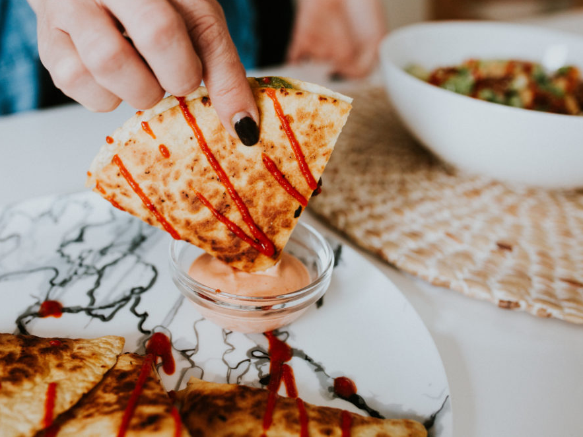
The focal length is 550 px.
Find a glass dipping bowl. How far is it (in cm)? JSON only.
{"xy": [257, 305], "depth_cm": 24.3}
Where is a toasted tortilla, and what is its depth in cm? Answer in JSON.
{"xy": [198, 179], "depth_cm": 24.5}
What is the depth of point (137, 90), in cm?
20.5
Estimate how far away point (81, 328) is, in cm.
25.7
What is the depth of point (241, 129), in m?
0.228
